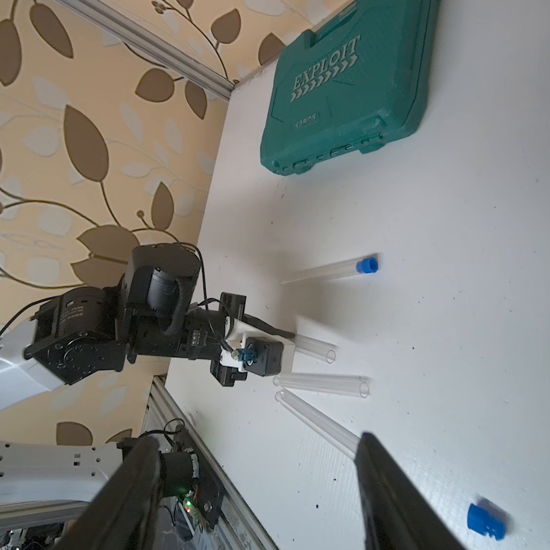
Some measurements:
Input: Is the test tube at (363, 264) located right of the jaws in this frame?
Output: Yes.
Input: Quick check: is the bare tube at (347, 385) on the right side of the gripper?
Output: Yes.
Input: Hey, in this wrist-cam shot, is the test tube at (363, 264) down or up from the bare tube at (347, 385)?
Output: Up.
